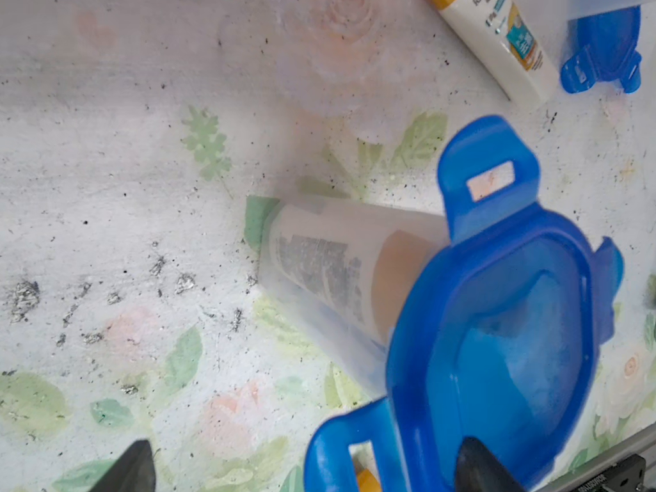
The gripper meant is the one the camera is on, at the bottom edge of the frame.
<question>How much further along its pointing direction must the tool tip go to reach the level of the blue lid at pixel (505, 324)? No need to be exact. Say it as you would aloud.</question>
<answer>four centimetres</answer>
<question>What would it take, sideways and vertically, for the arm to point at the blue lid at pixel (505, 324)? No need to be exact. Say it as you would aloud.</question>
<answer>right by six centimetres, then up by one centimetre</answer>
